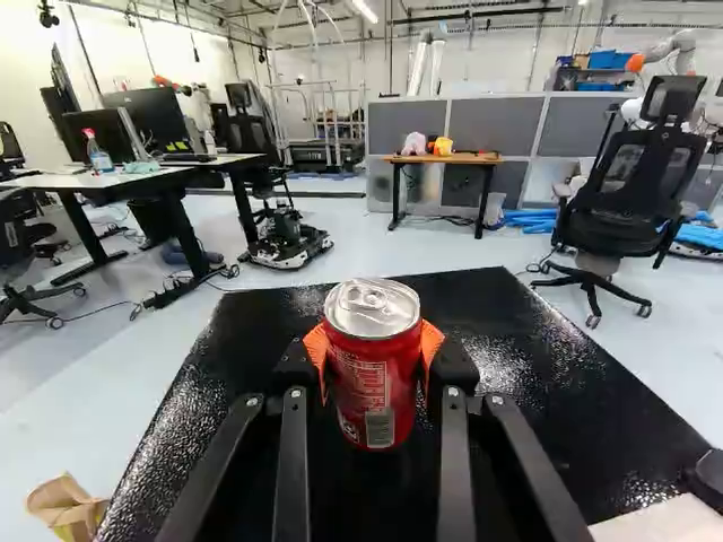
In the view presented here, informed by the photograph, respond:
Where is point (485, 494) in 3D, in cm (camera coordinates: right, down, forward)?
(7.9, 15.0, 19.0)

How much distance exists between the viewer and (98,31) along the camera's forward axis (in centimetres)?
455.1

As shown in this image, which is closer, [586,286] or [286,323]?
[286,323]

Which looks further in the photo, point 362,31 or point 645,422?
point 362,31

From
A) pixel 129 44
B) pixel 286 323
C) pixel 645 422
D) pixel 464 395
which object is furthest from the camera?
pixel 129 44

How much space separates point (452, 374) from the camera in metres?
0.132

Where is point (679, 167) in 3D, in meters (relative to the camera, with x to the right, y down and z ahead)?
(1.386, -0.519, 1.177)

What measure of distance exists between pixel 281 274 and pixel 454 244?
154.5cm

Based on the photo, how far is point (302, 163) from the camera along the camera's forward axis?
17.296ft

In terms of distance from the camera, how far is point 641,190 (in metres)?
1.267

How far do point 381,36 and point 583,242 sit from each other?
6683 mm

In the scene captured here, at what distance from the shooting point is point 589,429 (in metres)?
0.226

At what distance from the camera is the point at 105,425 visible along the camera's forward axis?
1073 millimetres

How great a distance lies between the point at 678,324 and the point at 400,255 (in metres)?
1.798

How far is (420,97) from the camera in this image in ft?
8.409

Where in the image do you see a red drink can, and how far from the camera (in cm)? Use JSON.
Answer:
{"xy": [372, 373], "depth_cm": 14.3}

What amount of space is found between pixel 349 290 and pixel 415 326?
0.139ft

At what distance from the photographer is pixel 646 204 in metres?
1.295
